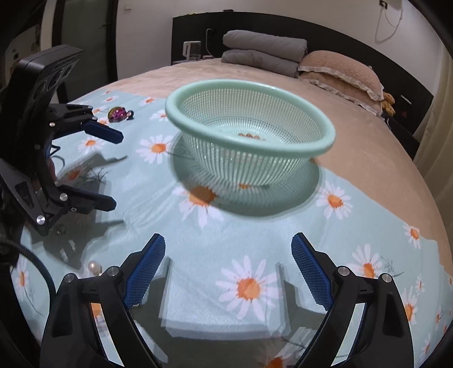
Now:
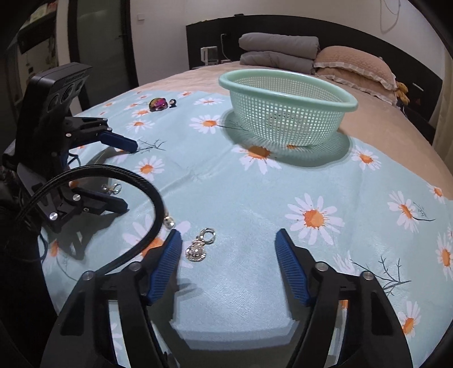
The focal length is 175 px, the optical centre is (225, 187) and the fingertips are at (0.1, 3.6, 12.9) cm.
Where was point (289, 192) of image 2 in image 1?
[227, 252]
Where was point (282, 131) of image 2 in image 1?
[235, 169]
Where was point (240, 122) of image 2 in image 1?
[190, 150]
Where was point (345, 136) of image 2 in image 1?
[316, 167]
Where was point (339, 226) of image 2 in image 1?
[276, 299]
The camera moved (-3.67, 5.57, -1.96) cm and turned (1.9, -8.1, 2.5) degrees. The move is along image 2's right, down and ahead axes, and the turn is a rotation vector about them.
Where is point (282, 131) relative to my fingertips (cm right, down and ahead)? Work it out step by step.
Match in image 1: (235, 169)
Lens distortion: too large to triangulate
Depth by eye ≈ 19.0 cm
Right of the camera ≈ 6.6 cm
Down from the camera ≈ -6.6 cm
Offset = (right, down, depth) - fingertips = (6.6, -6.6, 19.0) - (0.1, 3.6, 12.9) = (6.5, -10.2, 6.1) cm
Between the fingers? no
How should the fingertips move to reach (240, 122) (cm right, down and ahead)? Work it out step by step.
Match in image 1: (190, 150)
Lens distortion: too large to triangulate
Depth by eye ≈ 24.1 cm
Right of the camera ≈ 2.1 cm
Down from the camera ≈ -9.6 cm
Offset = (right, down, depth) - fingertips = (2.1, -9.6, 24.1) - (0.1, 3.6, 12.9) = (2.0, -13.2, 11.2) cm
Between the fingers? no
